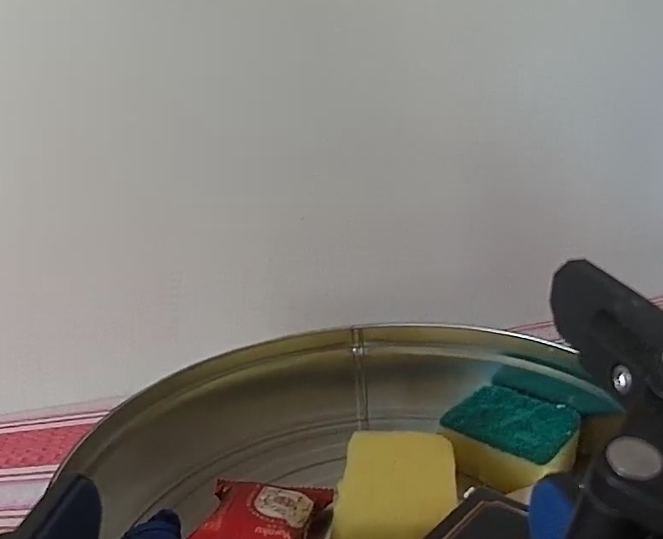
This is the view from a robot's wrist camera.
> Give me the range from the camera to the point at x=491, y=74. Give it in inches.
About 13.8 in
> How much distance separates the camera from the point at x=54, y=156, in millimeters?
About 290 mm
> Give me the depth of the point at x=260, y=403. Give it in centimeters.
About 25.7 cm
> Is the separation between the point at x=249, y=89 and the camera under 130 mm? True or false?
False
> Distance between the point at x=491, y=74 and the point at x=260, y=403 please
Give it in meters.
About 0.277 m
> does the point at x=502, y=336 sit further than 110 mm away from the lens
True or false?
True
